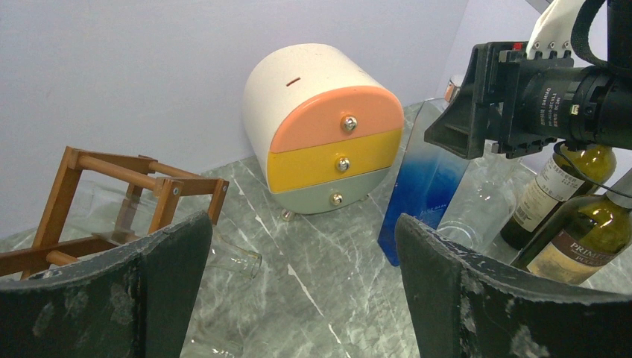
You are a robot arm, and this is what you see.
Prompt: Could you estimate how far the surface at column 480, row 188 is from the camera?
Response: Approximately 18.5 inches.

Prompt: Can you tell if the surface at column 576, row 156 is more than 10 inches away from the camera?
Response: Yep.

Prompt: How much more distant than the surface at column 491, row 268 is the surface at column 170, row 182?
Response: Approximately 8.7 inches.

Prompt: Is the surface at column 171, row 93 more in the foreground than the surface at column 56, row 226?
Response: Nope.

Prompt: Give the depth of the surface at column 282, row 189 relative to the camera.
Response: Approximately 19.6 inches.

